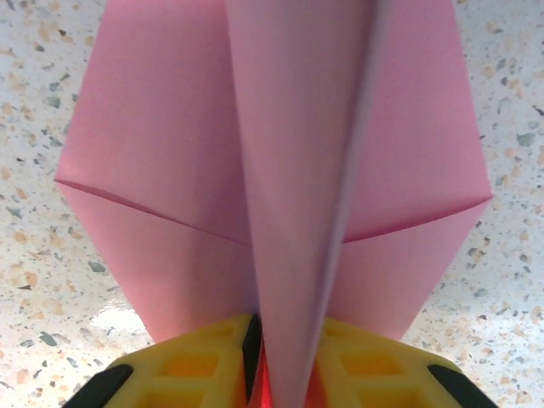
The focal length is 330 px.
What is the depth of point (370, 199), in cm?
8.4
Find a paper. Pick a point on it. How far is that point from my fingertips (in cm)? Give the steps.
Where the fingertips would meet: at (278, 331), depth ≈ 9.3 cm
Paper: at (199, 88), depth ≈ 7.6 cm
Ahead = object depth - fingertip depth = 7.6 - 9.3 = -1.7 cm
Right of the fingertips ≈ -1.8 cm
Down from the fingertips ≈ -6.2 cm
Distance = sqrt(ahead^2 + right^2 + down^2) = sqrt((-1.7)^2 + (-1.8)^2 + (-6.2)^2) = 6.7 cm
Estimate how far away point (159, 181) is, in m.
0.08
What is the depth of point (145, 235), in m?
0.08
